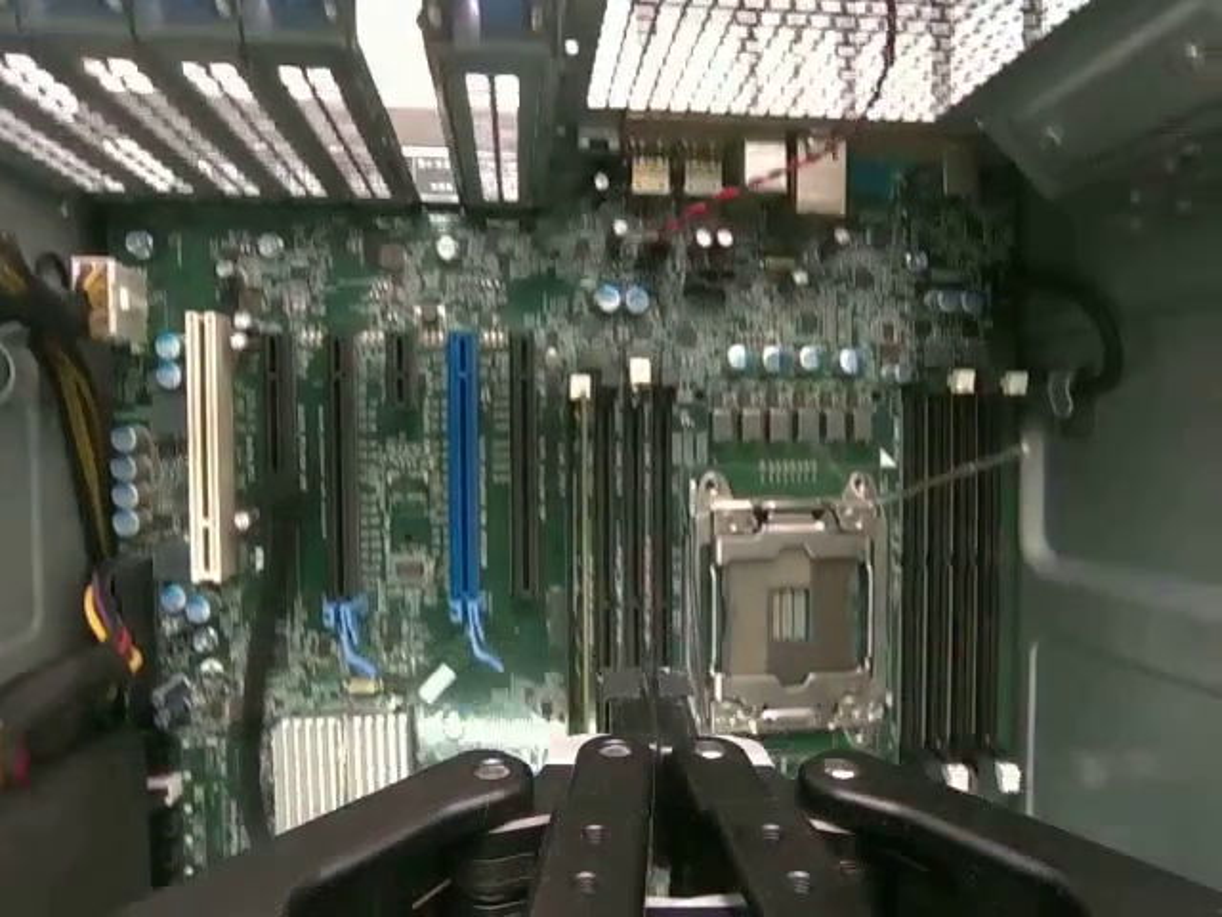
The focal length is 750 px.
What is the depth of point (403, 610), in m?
0.26
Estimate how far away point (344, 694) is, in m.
0.26
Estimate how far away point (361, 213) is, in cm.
25.6
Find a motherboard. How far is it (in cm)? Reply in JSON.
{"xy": [541, 457], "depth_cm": 26.5}
